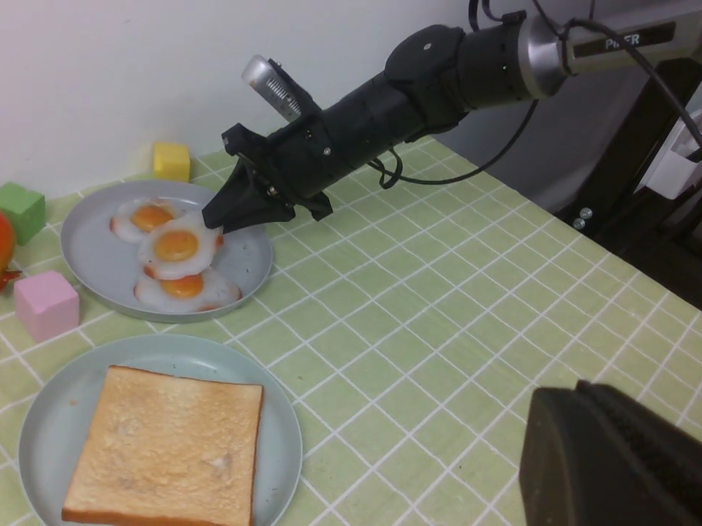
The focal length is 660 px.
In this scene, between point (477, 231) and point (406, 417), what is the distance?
0.31m

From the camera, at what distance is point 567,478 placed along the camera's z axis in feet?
0.31

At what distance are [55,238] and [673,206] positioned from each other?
0.79 meters

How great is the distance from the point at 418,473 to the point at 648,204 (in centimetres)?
61.1

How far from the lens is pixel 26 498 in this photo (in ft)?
1.25

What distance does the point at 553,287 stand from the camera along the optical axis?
2.403 feet

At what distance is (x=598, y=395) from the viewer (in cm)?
11.2

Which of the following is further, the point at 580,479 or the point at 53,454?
the point at 53,454

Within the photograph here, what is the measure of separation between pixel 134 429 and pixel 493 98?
35.4cm

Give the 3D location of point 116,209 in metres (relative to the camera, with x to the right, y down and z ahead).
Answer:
(-0.224, -0.051, 0.622)

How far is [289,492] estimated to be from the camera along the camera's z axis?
448mm

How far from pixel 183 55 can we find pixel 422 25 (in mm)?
422

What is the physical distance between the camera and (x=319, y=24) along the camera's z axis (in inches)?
30.20

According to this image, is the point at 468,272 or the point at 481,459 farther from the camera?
the point at 468,272

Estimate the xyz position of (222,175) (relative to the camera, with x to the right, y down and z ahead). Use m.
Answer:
(-0.142, -0.097, 0.725)

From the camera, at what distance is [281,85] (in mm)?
526

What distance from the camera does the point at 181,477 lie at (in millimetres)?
422

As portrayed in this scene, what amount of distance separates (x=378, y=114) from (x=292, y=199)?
105 mm

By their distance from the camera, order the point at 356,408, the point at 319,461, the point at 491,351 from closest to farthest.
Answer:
1. the point at 319,461
2. the point at 356,408
3. the point at 491,351

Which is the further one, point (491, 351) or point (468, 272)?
point (468, 272)

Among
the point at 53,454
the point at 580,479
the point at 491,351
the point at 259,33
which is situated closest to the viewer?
the point at 580,479

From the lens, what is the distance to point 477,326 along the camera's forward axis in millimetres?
649

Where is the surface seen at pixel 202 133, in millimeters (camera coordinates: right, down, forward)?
(-164, -143, 723)
